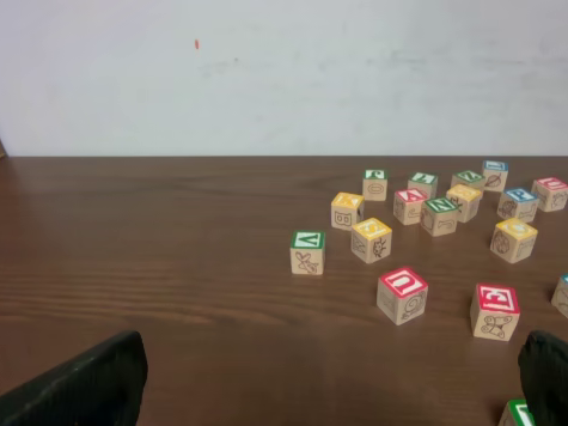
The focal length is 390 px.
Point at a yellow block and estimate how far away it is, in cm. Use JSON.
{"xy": [511, 226], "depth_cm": 38.6}
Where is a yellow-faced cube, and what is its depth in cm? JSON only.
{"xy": [372, 233], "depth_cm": 37.9}
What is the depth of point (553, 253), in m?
0.398
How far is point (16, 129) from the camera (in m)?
0.617
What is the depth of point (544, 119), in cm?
58.7
